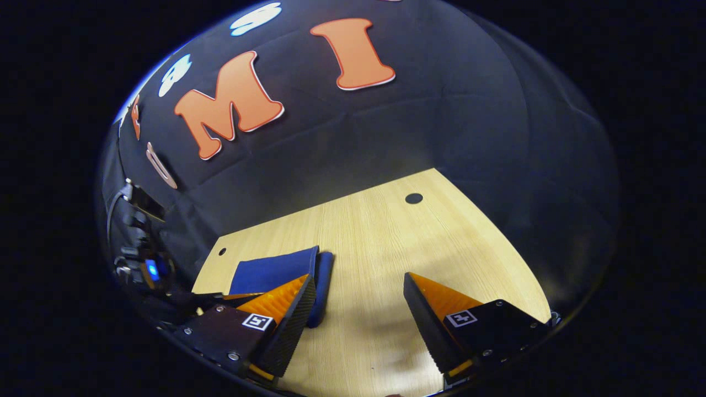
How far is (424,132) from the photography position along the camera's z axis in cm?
47.3

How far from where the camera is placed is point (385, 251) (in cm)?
39.5

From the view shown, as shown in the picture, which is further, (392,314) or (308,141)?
(308,141)

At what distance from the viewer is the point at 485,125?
41.9 centimetres

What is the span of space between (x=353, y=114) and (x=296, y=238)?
46.6 centimetres

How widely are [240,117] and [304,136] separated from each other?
216 mm

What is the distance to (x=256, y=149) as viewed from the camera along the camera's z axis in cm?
46.6

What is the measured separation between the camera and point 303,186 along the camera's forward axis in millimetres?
585

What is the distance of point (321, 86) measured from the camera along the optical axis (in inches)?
14.00

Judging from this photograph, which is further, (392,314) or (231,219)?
(231,219)

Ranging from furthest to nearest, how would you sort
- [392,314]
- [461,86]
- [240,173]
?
[240,173] → [461,86] → [392,314]

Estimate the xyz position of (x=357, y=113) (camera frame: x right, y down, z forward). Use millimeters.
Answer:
(11, -276, 423)

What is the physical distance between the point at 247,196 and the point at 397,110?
2.008ft

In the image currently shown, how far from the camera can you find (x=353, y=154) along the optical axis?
1.694 feet

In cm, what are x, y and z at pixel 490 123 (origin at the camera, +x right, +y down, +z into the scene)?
(46.8, -30.8, 41.0)

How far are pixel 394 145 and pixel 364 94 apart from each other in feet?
0.657

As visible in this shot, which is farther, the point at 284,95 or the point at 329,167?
the point at 329,167

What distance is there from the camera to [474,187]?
0.592 m

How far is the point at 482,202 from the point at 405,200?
0.450 metres

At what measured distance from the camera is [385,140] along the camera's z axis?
0.491 m

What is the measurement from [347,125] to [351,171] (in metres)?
0.173

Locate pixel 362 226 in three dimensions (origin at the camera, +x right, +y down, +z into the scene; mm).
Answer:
(25, 75, 491)

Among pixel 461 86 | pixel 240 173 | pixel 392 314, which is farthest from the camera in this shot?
pixel 240 173
